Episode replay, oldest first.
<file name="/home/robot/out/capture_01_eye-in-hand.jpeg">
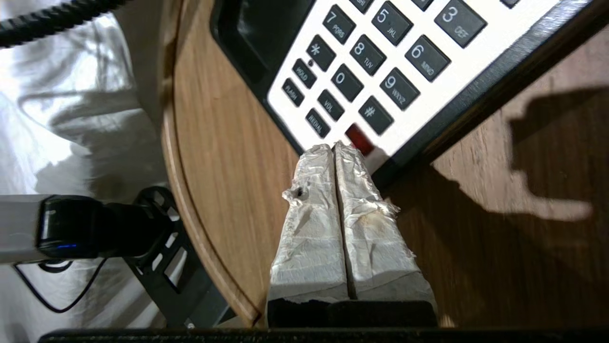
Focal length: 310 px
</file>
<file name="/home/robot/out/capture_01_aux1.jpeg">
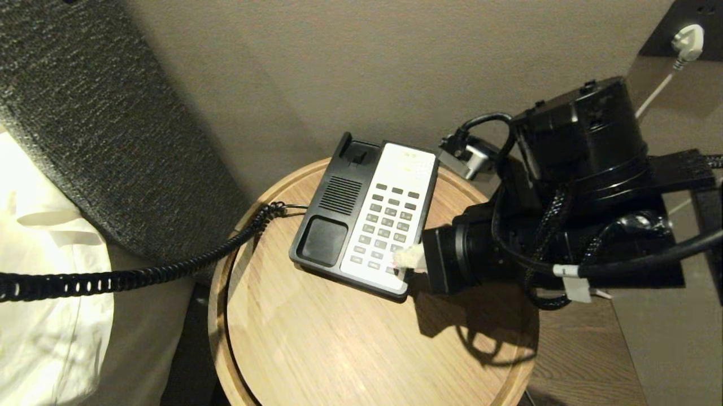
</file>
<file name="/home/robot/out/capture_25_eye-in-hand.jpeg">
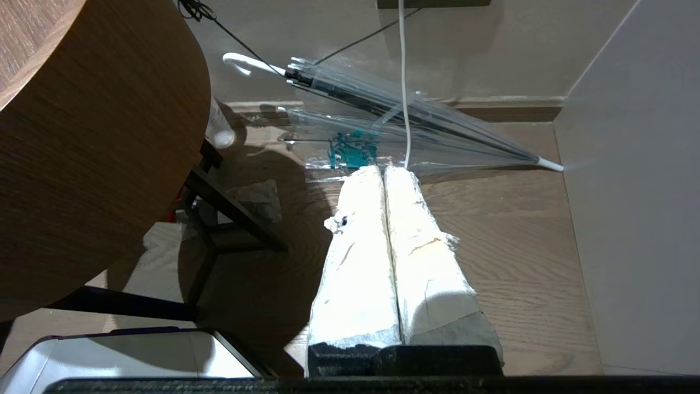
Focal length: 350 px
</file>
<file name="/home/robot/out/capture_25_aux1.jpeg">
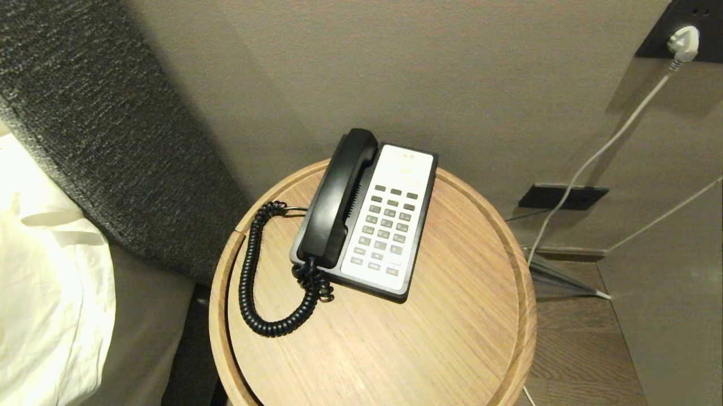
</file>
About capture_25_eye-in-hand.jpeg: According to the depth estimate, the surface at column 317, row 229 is 75.6 cm from the camera.
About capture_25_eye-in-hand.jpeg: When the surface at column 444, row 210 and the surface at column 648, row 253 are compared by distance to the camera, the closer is the surface at column 648, row 253.
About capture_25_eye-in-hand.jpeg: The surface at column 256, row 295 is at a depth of 73.1 cm.
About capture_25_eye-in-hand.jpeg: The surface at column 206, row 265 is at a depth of 71.0 cm.
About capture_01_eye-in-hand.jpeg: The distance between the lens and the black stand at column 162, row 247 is 53.0 cm.
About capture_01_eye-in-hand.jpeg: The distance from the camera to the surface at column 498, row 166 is 13.8 cm.
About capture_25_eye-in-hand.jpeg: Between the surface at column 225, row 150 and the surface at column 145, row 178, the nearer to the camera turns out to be the surface at column 145, row 178.
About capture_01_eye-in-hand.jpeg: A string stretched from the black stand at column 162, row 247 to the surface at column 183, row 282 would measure 7.3 cm.
